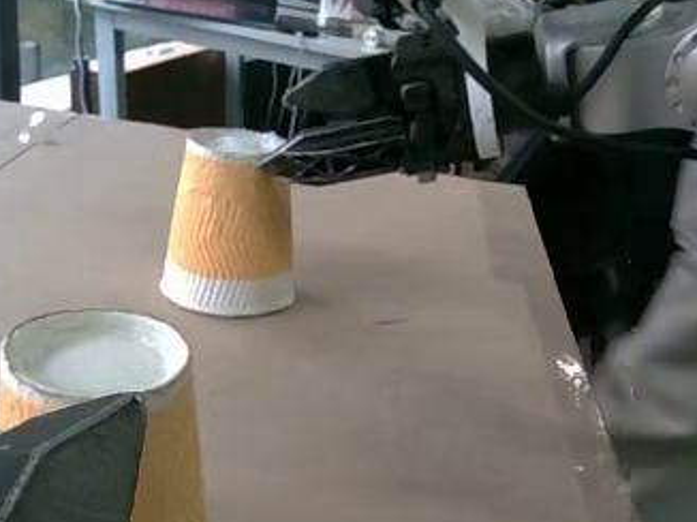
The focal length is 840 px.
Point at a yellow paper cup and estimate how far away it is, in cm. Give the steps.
Pixel: (231, 253)
Endpoints: (227, 131), (227, 315)
Size in pixels = 315 − 131 = 184 px
True size ≈ 9.6 cm
Depth = focal length × true size / size in pixels = 840 × 9.6 / 184 = 43.8 cm
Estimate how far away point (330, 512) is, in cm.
32.6
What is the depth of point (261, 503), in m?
0.323
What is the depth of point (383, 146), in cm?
39.4
